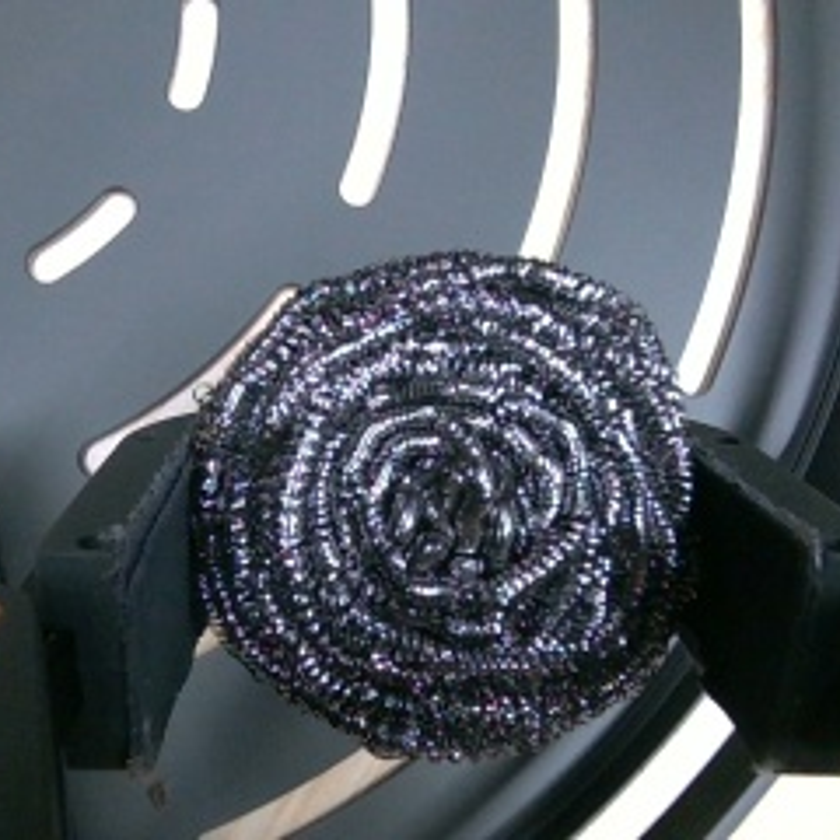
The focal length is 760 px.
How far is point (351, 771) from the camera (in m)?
0.15
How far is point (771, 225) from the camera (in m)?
0.16
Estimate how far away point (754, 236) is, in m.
0.16
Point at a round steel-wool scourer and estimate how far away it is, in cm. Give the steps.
Location: (439, 446)
Endpoints: (194, 505), (687, 505)
Apparent span = 687 - 194 = 493 px
True span ≈ 5.4 cm
Distance = focal length · true span / apparent span = 760 · 5.4 / 493 = 8.3 cm
